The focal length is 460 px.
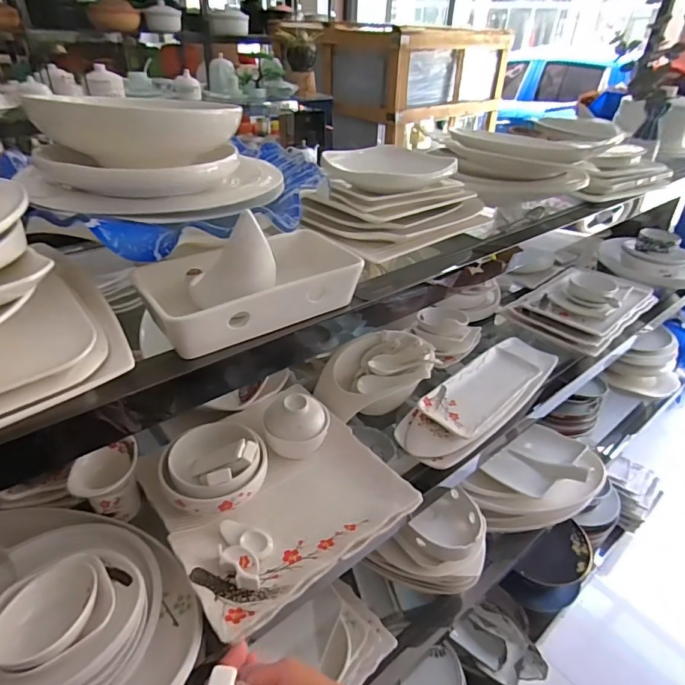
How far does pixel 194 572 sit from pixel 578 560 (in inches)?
49.07

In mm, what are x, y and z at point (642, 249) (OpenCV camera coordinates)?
(993, -309, 1515)

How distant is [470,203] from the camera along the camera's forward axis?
79.6 cm

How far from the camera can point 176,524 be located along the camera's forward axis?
0.637 meters

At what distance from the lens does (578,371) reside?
1.119m

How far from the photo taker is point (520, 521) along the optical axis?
1.079 m

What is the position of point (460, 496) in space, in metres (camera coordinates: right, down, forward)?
(0.249, 0.325, 0.965)

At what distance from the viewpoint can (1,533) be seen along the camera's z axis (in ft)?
2.053

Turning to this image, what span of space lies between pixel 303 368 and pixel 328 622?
48.6cm

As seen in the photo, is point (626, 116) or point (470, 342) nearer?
point (470, 342)

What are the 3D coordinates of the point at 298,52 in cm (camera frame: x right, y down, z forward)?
(-21.9, -145.6, 230.0)

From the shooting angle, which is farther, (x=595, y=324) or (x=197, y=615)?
(x=595, y=324)

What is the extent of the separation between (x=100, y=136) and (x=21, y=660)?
1.907ft

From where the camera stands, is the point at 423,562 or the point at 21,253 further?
the point at 423,562

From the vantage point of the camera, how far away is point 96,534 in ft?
2.116

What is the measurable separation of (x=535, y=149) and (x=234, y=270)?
2.285 ft

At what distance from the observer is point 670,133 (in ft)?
4.713

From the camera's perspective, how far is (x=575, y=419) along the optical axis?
1393 mm

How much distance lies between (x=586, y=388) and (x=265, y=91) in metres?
1.985

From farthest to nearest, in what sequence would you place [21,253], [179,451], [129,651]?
[179,451] > [129,651] > [21,253]

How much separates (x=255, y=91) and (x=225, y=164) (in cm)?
199.7

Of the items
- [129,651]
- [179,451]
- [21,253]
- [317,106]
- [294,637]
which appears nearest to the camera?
[21,253]

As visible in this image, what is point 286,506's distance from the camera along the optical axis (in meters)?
0.702
